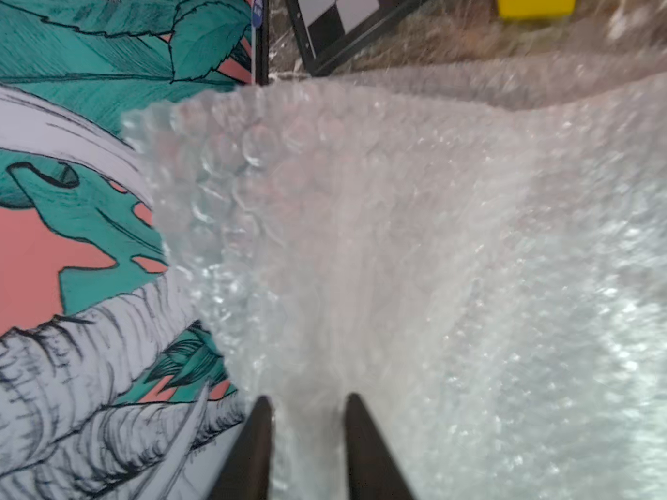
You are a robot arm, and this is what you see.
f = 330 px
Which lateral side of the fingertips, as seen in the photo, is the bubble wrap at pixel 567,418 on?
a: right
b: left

a: right

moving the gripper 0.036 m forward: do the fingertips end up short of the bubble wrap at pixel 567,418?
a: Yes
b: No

a: Yes

